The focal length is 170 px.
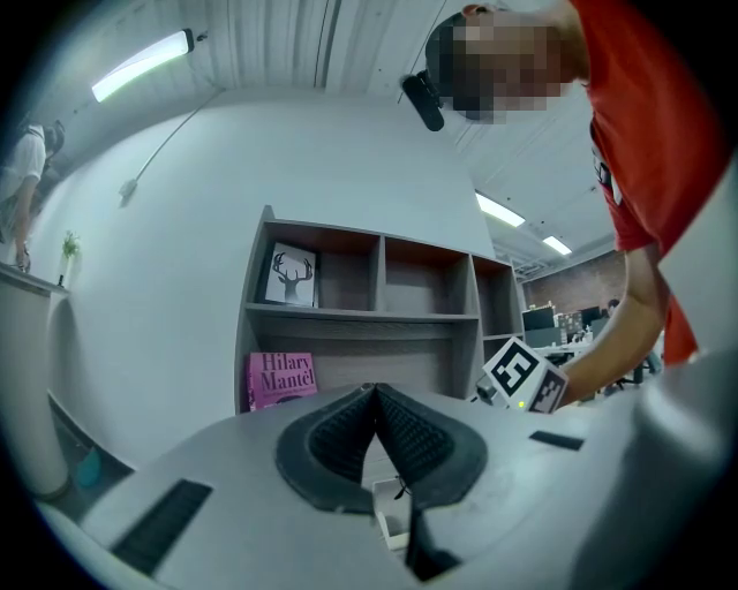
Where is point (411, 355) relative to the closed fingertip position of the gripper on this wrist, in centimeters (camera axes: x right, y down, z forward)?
(12.2, 13.7, 41.1)

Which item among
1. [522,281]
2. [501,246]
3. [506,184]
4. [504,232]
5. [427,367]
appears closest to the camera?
[427,367]

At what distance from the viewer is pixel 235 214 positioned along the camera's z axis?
506mm

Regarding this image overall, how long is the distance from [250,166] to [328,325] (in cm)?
76.7

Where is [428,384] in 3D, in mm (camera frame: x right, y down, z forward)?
(190, 291, 512)

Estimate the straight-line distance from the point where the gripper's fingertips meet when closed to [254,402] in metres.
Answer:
0.33

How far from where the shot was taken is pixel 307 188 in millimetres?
597

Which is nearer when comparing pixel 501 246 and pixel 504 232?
pixel 504 232

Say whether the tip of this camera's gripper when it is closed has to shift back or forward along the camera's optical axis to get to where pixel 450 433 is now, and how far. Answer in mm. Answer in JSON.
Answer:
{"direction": "back", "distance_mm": 59}

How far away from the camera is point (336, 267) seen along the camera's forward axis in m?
0.54

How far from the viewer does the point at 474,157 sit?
1.51 metres

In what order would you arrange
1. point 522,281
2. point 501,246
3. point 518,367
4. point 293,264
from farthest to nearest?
point 522,281, point 501,246, point 293,264, point 518,367

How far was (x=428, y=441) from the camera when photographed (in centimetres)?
6.0

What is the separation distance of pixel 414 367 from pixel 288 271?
46.9 centimetres

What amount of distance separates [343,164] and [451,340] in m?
0.86

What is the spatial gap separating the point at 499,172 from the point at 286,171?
8.136 feet

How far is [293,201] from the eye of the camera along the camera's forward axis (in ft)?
1.87

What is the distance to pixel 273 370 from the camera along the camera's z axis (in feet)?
1.11

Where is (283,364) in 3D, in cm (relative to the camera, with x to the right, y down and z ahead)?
(-20.1, 16.2, 36.3)

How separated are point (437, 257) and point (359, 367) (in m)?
0.43

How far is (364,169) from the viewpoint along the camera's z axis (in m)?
0.69

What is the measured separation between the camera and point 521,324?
532 millimetres

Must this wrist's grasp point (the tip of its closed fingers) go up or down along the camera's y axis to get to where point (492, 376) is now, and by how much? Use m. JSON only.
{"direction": "down", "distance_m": 0.049}

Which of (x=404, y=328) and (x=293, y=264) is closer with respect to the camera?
(x=293, y=264)

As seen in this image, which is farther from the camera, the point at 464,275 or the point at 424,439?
the point at 464,275

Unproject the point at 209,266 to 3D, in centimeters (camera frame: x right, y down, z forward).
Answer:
(-52.5, -9.3, 44.6)

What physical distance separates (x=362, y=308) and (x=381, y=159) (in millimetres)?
758
